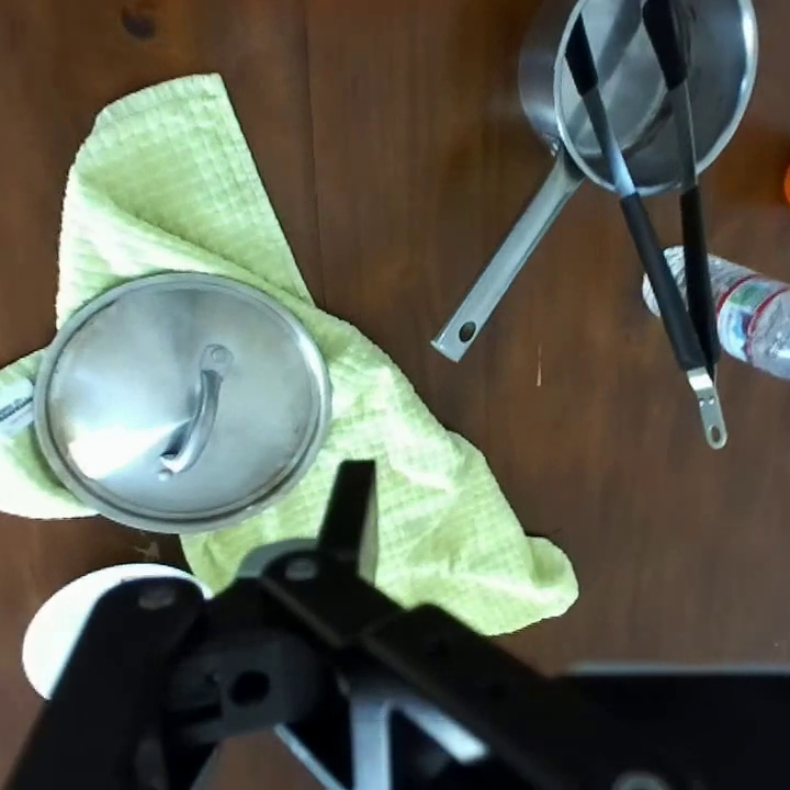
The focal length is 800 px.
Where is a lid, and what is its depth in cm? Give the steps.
Location: (182, 387)
Opposite edges: (65, 484), (295, 320)
Apparent size = sqrt((295 - 65)^2 + (484 - 320)^2) = 282 px
True size ≈ 18.8 cm
Depth = focal length * true size / apparent size = 800 * 18.8 / 282 = 53.3 cm
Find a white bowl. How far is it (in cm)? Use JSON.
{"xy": [56, 627], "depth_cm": 57.4}
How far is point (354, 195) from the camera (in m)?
0.548
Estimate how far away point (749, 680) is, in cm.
9.6
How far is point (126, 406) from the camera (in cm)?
53.1
